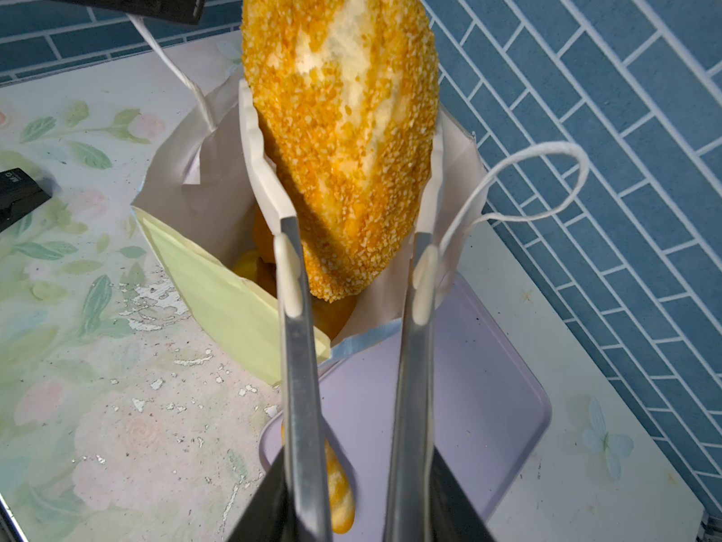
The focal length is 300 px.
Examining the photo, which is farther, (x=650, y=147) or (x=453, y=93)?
(x=453, y=93)

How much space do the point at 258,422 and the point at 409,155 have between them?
348mm

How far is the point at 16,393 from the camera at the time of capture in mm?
296

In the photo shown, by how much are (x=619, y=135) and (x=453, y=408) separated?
404 mm

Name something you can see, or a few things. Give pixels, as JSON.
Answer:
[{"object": "paper bag", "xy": [213, 290]}]

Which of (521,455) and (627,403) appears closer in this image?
(521,455)

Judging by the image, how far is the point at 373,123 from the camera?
4.24 inches

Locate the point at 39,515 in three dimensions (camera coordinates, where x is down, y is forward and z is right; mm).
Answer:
(217, 272, -306)

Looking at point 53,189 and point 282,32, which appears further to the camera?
point 53,189

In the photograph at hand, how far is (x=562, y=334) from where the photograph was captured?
562mm

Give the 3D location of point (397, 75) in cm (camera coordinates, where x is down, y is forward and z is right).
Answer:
(-6.1, 10.6, 1.2)

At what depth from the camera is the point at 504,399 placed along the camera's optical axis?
1.553 feet

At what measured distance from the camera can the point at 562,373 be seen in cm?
53.2

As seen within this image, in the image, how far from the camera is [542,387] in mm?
499

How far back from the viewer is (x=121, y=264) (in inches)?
14.35

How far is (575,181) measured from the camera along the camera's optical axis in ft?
1.54

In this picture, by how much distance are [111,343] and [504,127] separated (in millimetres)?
618

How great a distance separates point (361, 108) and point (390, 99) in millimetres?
10
